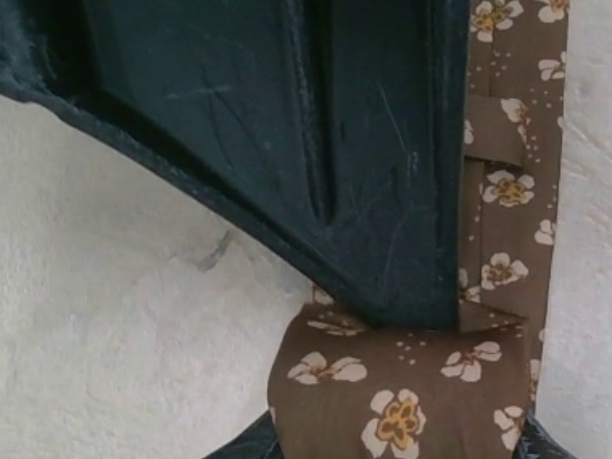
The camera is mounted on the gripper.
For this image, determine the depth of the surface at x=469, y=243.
From the viewpoint of this photo, the surface at x=469, y=243 is 15.2 centimeters away.
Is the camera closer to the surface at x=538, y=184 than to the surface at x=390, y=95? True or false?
false
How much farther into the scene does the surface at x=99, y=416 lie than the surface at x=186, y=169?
The surface at x=99, y=416 sits deeper in the scene than the surface at x=186, y=169, by 5.1 centimeters.
